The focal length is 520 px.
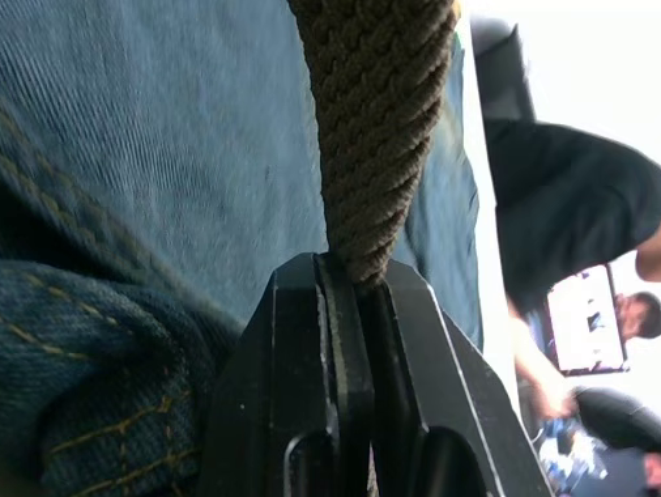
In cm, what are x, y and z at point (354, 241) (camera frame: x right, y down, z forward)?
(0.3, -0.1, 7.4)

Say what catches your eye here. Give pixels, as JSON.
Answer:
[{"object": "table", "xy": [497, 323]}]

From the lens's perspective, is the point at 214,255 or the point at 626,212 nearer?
the point at 214,255

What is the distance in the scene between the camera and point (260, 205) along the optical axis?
0.151 m

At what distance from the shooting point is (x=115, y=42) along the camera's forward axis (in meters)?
0.105

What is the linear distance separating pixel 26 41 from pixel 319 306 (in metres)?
0.068

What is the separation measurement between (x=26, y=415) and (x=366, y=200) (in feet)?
0.182

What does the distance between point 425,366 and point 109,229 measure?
0.061 metres

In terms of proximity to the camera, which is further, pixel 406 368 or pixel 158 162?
pixel 158 162

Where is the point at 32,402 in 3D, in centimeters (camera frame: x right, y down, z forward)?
(-4.1, 2.1, 6.9)

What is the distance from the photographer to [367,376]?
63 mm

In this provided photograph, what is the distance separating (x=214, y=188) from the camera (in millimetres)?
130

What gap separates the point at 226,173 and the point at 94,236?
55 millimetres

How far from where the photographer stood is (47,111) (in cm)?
8.5

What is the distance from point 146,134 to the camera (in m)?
0.109

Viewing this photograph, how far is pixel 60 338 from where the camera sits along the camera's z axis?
0.068 meters

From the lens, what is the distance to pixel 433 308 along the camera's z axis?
0.072 metres

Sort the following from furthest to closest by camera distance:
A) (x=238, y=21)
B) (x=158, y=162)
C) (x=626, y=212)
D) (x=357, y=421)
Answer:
(x=626, y=212)
(x=238, y=21)
(x=158, y=162)
(x=357, y=421)
